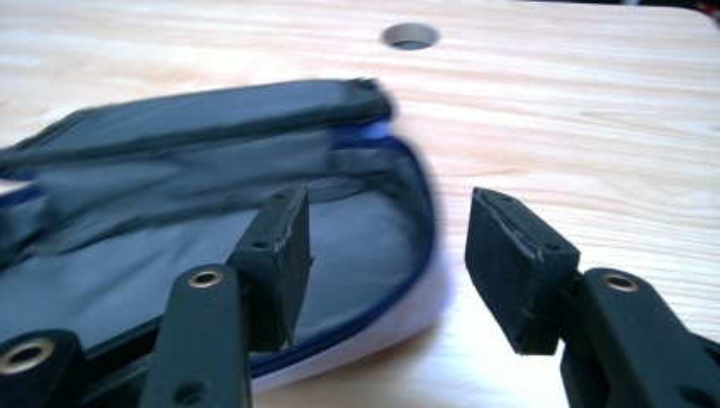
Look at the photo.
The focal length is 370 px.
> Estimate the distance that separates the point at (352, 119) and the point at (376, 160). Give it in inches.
1.1 inches
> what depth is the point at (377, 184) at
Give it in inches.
8.4 inches
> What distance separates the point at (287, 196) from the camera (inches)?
3.8 inches
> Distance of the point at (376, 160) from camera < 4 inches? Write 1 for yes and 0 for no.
0
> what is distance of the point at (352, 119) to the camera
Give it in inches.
8.4 inches
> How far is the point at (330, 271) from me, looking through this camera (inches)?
7.1 inches
